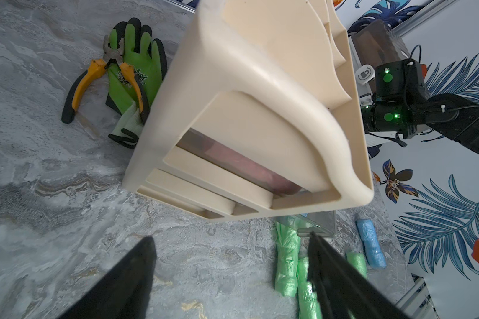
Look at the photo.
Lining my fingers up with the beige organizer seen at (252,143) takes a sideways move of 12 millimetres to the right.
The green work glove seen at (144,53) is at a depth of 360 millimetres.
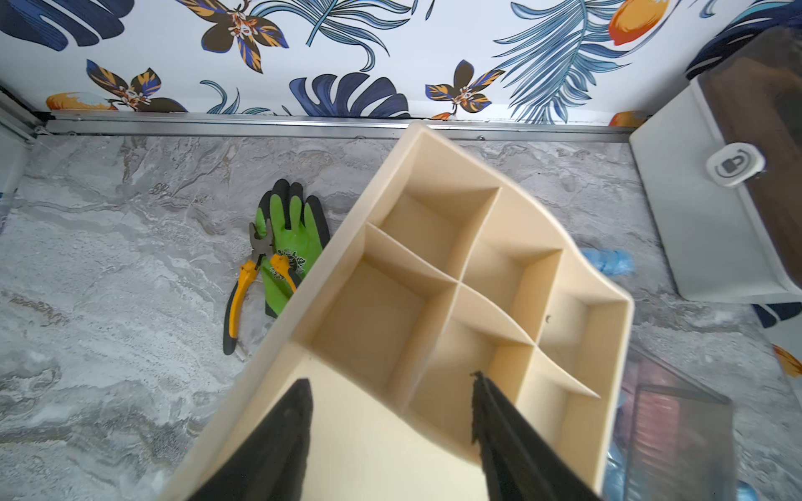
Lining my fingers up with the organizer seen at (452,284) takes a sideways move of 25 millimetres to the right.
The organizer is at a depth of 124 millimetres.
